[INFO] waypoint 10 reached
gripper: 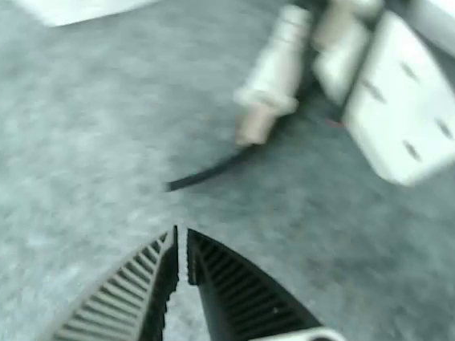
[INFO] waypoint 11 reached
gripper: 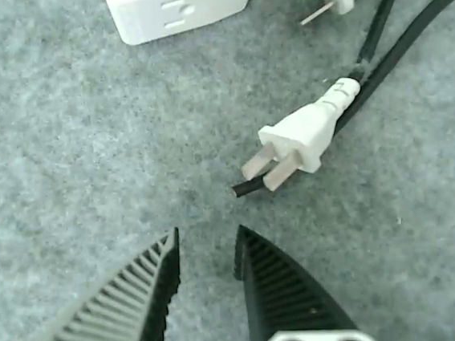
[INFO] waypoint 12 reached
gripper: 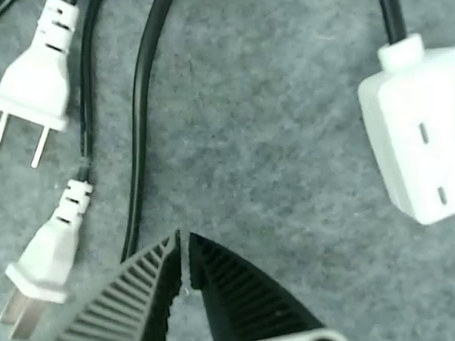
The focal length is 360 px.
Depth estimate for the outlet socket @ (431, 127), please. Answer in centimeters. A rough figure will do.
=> 11
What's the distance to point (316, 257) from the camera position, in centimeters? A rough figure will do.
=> 12
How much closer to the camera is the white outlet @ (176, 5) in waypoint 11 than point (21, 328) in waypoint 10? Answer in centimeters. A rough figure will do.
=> 3
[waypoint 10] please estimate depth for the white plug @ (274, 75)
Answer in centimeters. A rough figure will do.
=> 11
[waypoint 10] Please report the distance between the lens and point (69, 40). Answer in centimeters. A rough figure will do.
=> 14
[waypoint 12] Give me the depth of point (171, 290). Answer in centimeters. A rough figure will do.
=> 10
